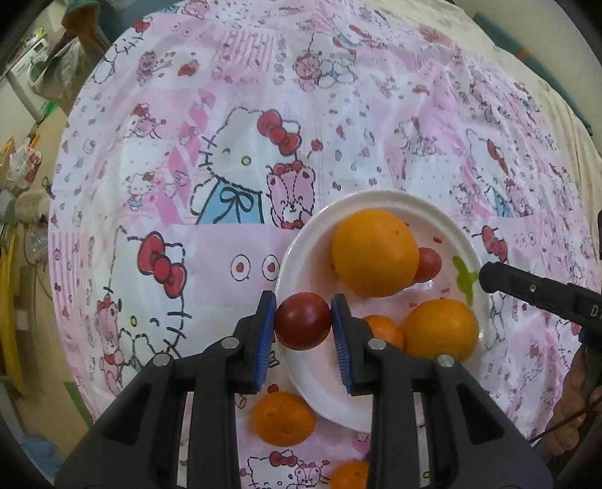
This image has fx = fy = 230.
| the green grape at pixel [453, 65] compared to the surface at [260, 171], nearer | not found |
| plate (x, y) | [301, 391] |
| red tomato position in the image | [303, 320] |
